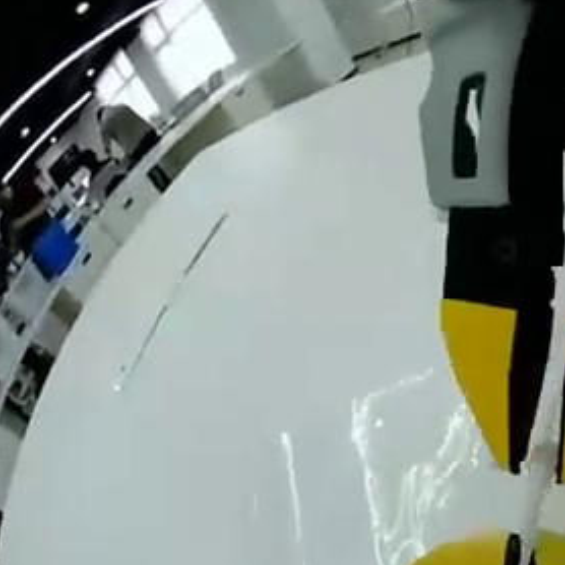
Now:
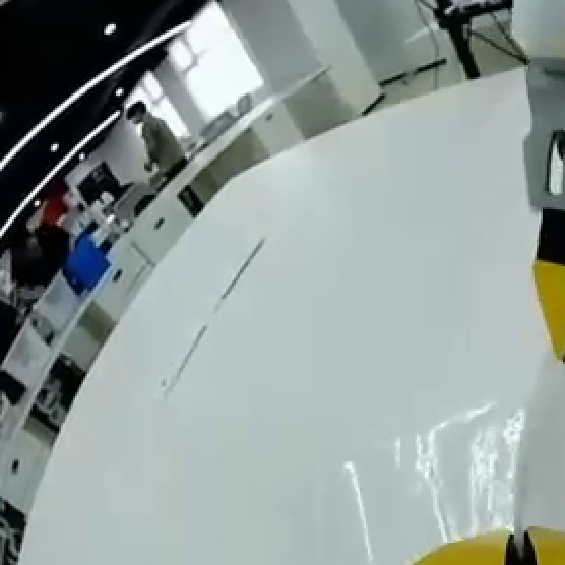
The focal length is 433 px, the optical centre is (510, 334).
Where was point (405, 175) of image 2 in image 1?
[374, 143]
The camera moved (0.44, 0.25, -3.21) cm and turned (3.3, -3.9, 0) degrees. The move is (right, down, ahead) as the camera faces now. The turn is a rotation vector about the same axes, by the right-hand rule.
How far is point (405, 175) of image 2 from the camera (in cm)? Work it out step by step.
Same point in image 1: (374, 143)
Lens distortion: too large to triangulate
Depth by eye ≈ 53.3 cm
